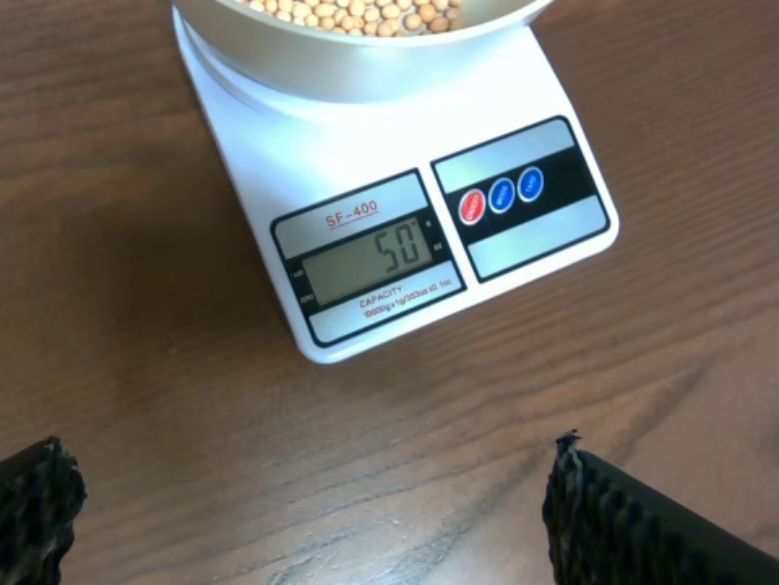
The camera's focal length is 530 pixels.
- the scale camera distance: 8.7 in
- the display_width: 0.8 in
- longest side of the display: 2.0 in
